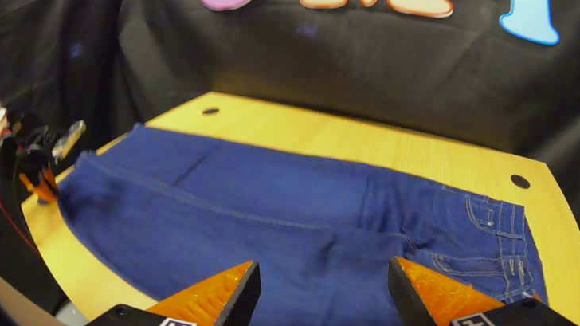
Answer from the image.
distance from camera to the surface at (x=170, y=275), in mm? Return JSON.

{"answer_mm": 264}

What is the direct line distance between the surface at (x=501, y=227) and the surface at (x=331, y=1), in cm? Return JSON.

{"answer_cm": 58.3}

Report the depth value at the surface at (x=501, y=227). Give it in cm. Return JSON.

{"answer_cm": 28.3}

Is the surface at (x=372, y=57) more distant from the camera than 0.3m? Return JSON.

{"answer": true}

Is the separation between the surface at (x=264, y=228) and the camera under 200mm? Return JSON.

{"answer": false}

